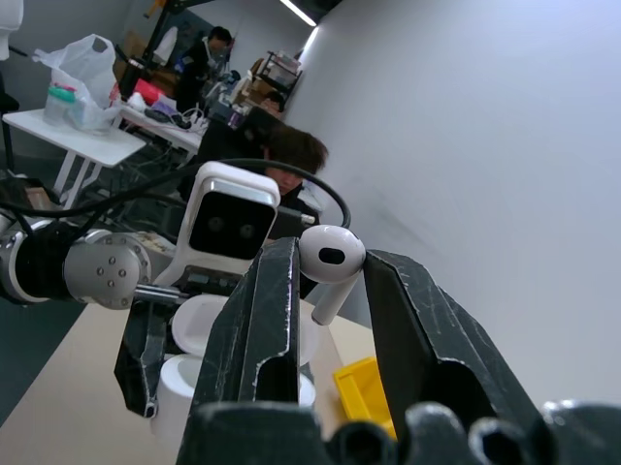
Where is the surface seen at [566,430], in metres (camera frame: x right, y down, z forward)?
(0.031, 0.023, 0.045)

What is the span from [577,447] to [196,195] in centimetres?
17.7

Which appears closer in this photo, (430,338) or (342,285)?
(430,338)

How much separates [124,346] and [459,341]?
0.454ft

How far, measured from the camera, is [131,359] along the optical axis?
5.81 inches

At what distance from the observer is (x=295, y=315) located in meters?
0.065

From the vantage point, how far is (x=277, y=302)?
66mm

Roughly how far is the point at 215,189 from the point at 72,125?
1.477 meters

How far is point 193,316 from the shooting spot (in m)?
0.171

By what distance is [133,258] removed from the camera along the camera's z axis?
0.279 m

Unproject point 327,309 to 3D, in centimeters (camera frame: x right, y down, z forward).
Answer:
(0.7, 2.6, 12.7)

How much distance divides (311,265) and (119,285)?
224 millimetres

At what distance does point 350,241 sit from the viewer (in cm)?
10.4

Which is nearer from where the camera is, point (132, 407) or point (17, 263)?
point (132, 407)

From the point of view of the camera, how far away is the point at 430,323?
6.5cm

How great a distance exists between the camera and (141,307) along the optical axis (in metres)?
0.174

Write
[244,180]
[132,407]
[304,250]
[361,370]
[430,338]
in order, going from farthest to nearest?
[361,370] > [244,180] > [132,407] > [304,250] > [430,338]

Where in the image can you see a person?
(282, 157)
